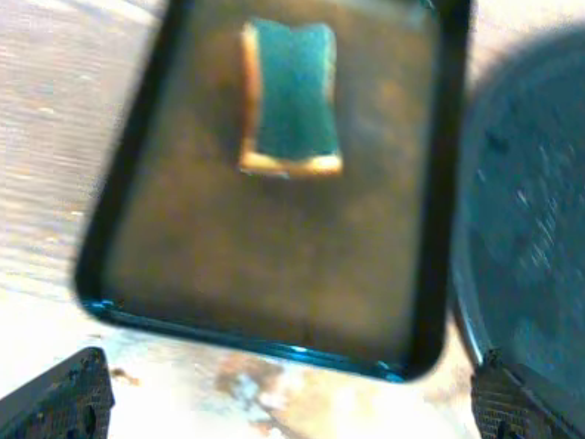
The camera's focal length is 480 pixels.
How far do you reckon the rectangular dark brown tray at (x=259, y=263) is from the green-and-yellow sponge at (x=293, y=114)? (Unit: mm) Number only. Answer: 86
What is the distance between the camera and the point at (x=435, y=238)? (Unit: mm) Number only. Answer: 278
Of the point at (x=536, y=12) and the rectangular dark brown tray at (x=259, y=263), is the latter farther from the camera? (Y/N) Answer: N
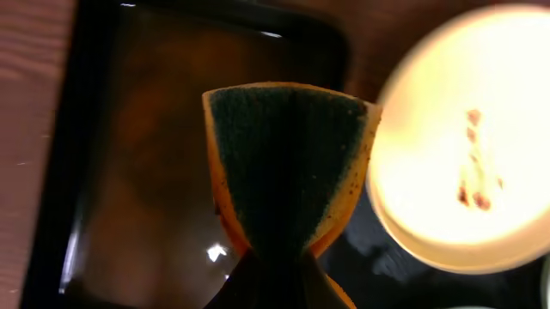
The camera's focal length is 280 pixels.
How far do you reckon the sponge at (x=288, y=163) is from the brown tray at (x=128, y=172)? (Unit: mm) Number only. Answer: 195
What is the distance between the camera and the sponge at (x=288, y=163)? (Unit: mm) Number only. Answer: 72
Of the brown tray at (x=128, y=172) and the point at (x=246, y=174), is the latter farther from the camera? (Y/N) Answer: N
